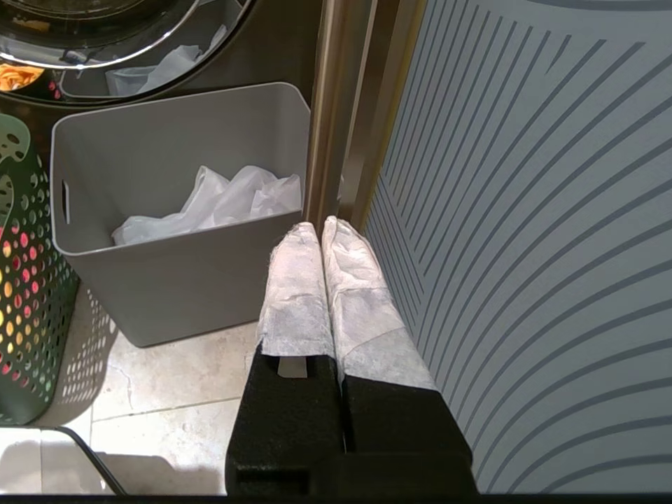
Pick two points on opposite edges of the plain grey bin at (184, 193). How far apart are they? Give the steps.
Actual span ≈ 37.0 cm
Edge pixels: (169, 99), (207, 331)
Span in the image = √((207 - 169)² + (331 - 99)²) = 235 px
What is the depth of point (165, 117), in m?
0.693
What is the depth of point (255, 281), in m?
0.670
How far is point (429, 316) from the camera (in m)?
0.332
